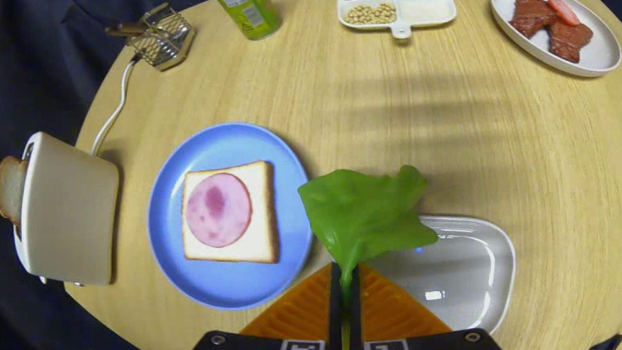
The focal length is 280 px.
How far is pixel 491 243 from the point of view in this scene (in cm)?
18.2

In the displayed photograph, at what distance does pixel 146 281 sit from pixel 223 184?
8.45 inches

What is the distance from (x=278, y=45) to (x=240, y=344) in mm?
383

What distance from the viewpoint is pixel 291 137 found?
0.291 meters

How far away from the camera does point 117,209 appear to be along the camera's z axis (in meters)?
0.360

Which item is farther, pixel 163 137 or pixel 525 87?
pixel 163 137

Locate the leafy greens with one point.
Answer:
(363, 212)

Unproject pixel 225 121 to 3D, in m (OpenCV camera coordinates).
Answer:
(-0.109, -0.075, 0.332)

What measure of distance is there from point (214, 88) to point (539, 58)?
0.419 meters

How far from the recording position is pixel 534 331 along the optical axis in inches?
5.85

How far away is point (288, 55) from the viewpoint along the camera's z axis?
33.2 centimetres

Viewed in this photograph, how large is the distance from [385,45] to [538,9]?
0.230 m

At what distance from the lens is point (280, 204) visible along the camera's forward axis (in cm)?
25.8

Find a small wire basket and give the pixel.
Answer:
[162,36]

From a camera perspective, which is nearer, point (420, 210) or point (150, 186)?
point (420, 210)

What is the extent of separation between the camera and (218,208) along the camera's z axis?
259mm

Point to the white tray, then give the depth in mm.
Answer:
(475, 271), 183 mm

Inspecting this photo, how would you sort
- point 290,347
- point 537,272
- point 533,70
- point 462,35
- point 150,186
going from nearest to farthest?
point 290,347 < point 537,272 < point 533,70 < point 462,35 < point 150,186

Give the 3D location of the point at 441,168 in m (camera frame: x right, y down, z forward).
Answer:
(0.115, -0.005, 0.227)

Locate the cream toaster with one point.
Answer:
(68, 208)

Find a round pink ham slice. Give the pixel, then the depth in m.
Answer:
[218,210], 0.259 m

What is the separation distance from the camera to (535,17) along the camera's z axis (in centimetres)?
19.9
